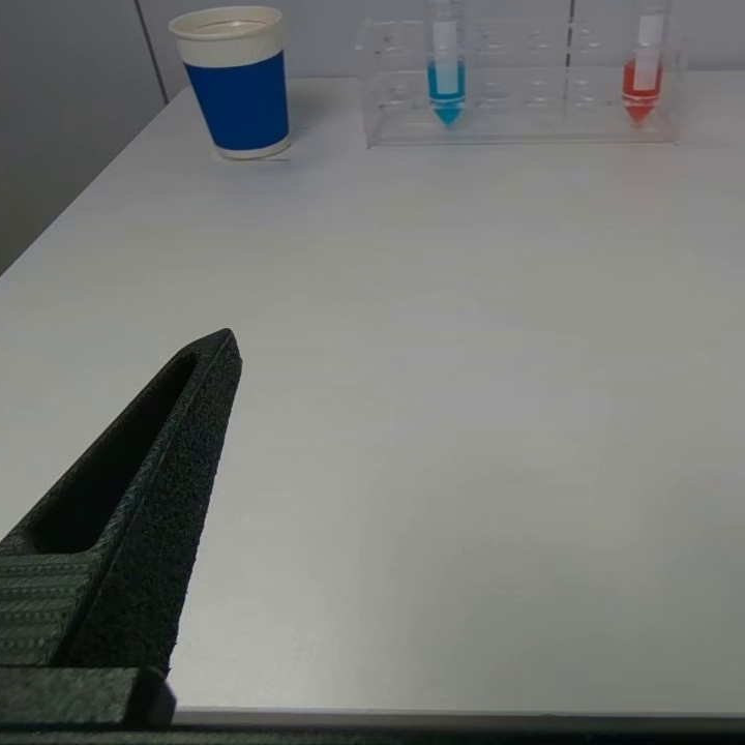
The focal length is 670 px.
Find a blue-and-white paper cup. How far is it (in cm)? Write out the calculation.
Position in the image: (229, 37)
Opposite edges: (194, 87), (285, 77)
Size in pixels = √((285 - 194)² + (87 - 77)²) = 92 px
Real size ≈ 6.5 cm
Depth = focal length · real size / size in pixels = 670 · 6.5 / 92 = 47.3 cm
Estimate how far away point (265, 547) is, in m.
0.25
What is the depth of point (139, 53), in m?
0.66
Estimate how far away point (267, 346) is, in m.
0.34
